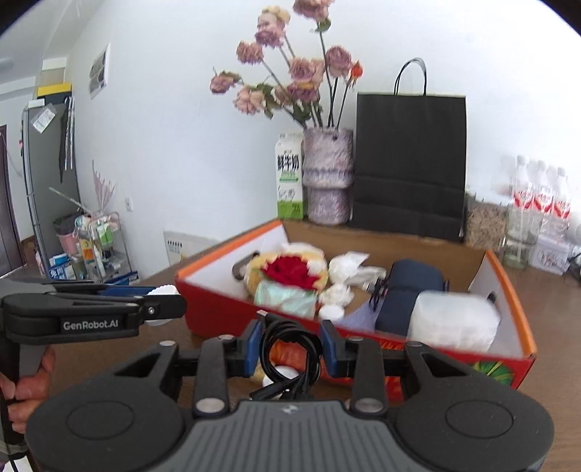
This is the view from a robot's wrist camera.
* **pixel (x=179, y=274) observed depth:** 25.9 centimeters
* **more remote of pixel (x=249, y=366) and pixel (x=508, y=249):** pixel (x=508, y=249)
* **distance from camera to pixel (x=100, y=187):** 155.9 centimeters
